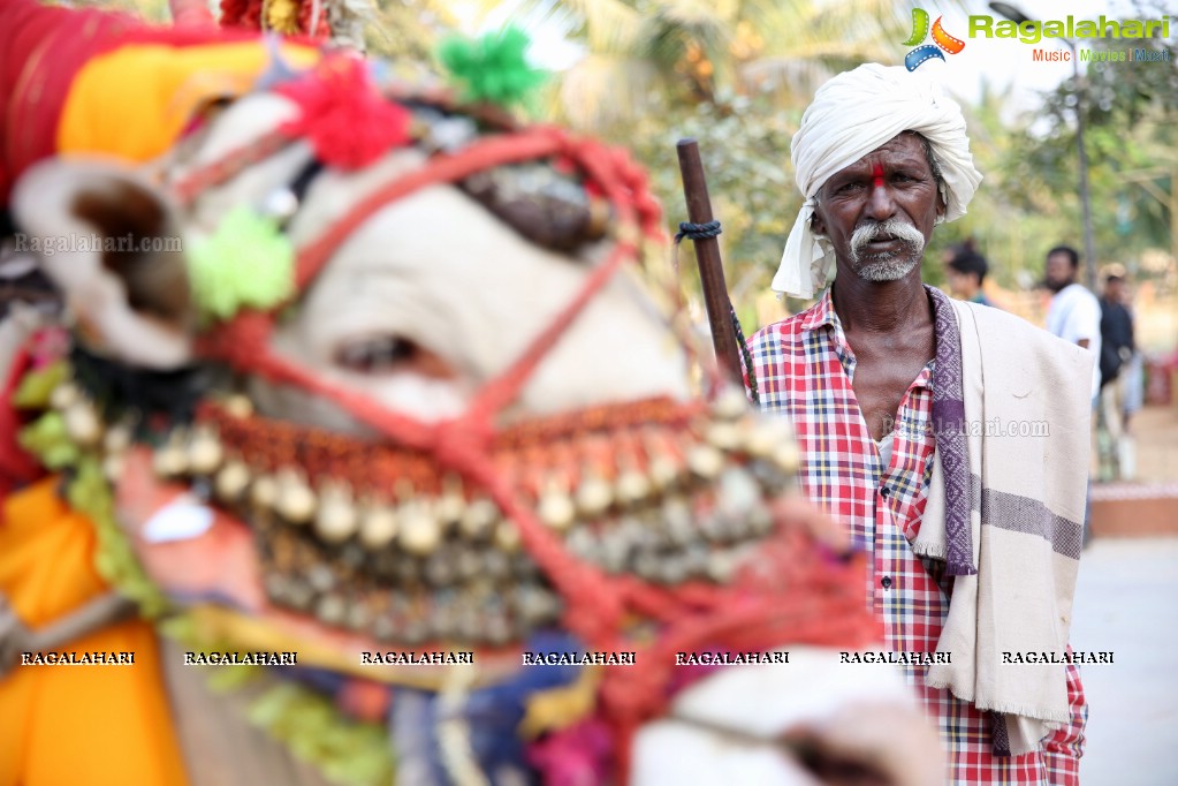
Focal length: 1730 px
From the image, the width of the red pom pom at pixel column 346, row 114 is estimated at 0.086 meters.
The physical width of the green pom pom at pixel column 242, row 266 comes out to 0.075 meters.
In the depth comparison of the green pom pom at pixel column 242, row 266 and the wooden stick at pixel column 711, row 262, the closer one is the green pom pom.
